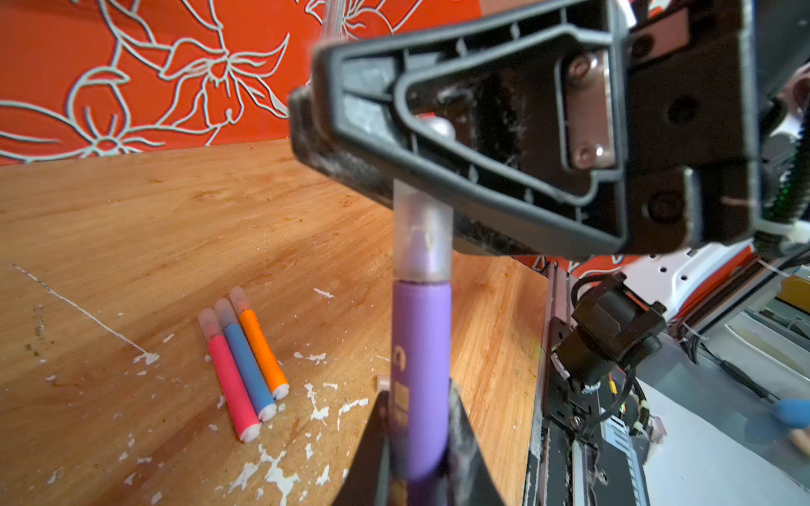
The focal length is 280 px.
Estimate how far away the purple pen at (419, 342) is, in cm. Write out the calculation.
Physical span ≈ 1.4 cm
Endpoints: (392, 342), (450, 343)
Apparent span = √((450 − 392)² + (343 − 342)²) = 58 px
Distance = focal length × physical span ÷ apparent span = 280 × 1.4 ÷ 58 = 6.8 cm
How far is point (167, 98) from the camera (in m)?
0.507
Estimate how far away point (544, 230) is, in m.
0.070
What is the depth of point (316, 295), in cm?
37.0
